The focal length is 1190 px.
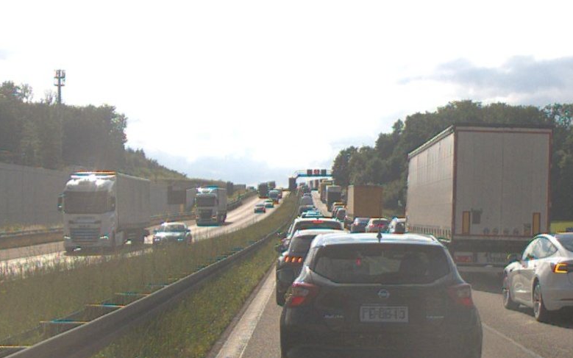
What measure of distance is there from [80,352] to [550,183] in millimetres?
22847

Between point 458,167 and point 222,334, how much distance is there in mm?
14779

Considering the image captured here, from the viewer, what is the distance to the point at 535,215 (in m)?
30.4

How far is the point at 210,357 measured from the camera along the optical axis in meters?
14.0

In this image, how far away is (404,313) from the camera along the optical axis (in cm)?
966

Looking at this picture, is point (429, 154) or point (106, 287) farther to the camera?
point (429, 154)

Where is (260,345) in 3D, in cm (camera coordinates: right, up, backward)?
(-33, -205, -1526)

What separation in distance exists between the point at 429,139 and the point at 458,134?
0.83 meters

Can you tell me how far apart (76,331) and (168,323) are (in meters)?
2.98

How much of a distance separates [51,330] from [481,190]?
21.7 meters

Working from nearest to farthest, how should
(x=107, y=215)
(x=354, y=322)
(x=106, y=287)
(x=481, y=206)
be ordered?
(x=354, y=322)
(x=106, y=287)
(x=481, y=206)
(x=107, y=215)

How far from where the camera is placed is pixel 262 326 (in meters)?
18.0

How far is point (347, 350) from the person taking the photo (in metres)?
9.64

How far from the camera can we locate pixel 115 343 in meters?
11.3

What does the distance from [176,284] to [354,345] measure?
696 centimetres

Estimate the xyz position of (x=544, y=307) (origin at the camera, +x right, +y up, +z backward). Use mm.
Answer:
(4276, -2024, -19439)

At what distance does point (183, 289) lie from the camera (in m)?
17.5

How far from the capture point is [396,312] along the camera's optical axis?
9.73 meters

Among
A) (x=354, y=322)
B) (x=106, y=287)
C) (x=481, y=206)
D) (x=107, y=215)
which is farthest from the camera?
(x=107, y=215)

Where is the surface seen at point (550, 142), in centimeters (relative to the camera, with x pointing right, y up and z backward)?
(683, 89, -3052)

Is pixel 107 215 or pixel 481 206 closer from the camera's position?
pixel 481 206

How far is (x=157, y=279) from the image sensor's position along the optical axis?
1515 centimetres

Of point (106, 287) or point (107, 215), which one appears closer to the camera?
point (106, 287)
